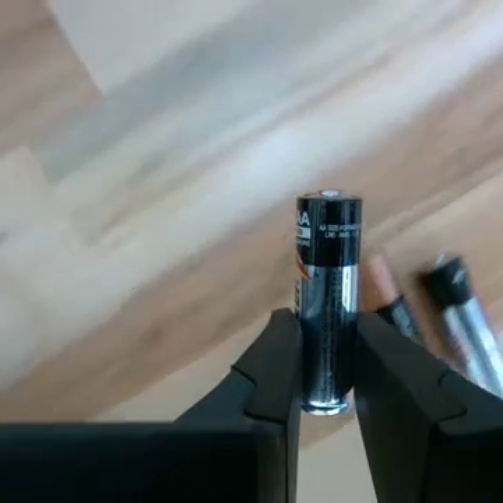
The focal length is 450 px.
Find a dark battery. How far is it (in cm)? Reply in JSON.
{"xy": [327, 301], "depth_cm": 9.3}
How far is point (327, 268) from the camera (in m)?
0.093
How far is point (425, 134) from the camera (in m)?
0.141
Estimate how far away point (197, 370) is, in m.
0.148
